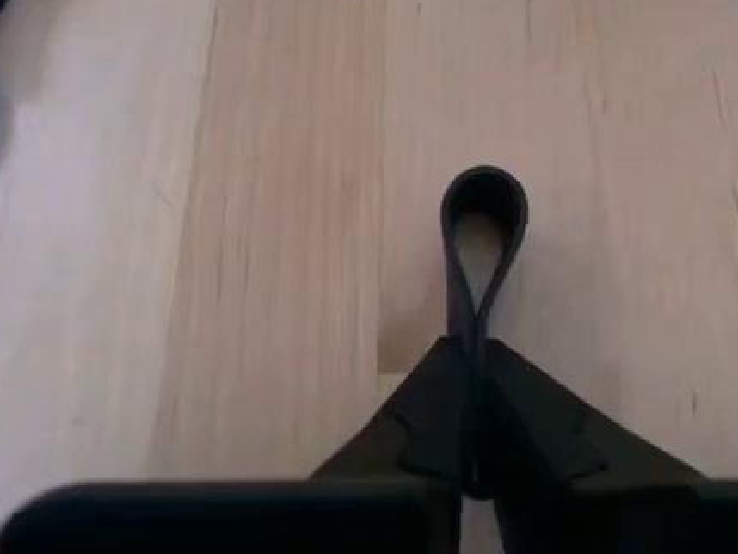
the point at (575, 221) to the point at (164, 510) dist (centimetres) ... 9.8
camera depth of the point at (575, 221) (centimetres) ... 11.3
measured depth of the point at (379, 381) (centimetres) ... 11.1
the point at (281, 59) distance to camera (centimetres) ... 13.9
the point at (274, 203) depth (centimetres) ... 12.7
less depth (the point at (59, 69) vs the point at (164, 510)) ... point at (164, 510)
the point at (348, 117) depth (from camera) (centimetres) ... 13.0
